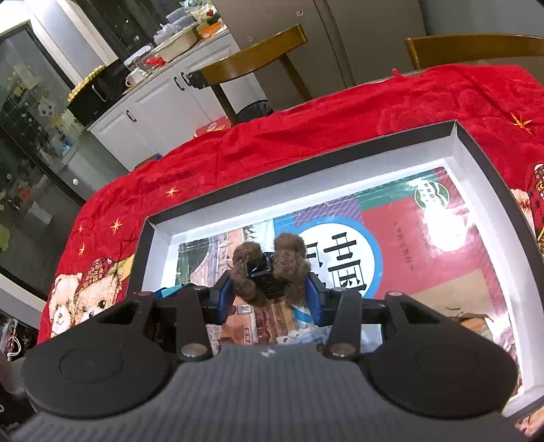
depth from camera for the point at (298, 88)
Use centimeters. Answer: About 89.8cm.
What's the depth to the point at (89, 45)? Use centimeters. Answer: About 131.2cm.
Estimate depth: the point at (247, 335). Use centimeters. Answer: About 17.6cm.
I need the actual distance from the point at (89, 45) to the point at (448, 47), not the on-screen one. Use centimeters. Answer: About 233.4cm.
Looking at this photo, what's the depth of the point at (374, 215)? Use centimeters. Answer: About 18.4cm.
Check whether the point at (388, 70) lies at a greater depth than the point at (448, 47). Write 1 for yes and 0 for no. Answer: 1
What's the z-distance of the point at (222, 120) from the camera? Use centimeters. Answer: About 160.2cm.
